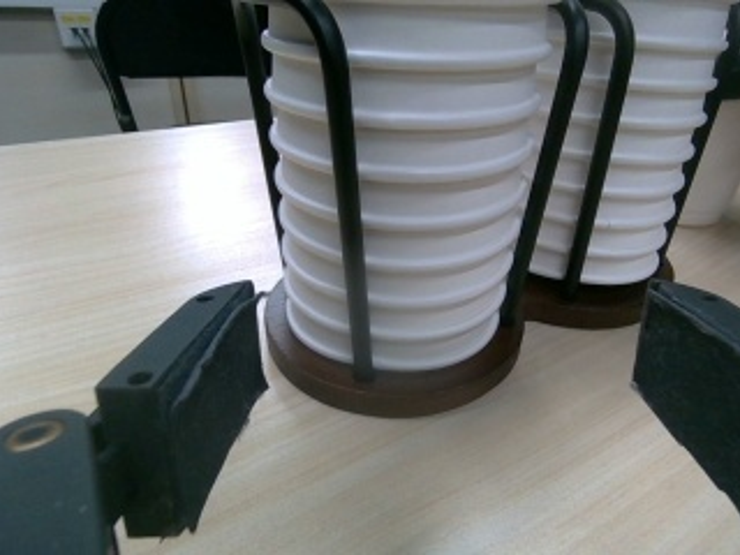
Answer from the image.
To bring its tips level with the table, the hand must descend 0.069 m.
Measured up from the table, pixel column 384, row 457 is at 0.000 m.
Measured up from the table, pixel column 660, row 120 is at 0.090 m.
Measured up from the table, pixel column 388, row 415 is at 0.000 m.
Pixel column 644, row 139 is 0.083 m above the table.
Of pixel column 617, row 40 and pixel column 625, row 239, pixel column 625, row 239 is lower.
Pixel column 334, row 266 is 0.051 m above the table.
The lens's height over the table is 0.133 m.
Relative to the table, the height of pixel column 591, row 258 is 0.032 m.
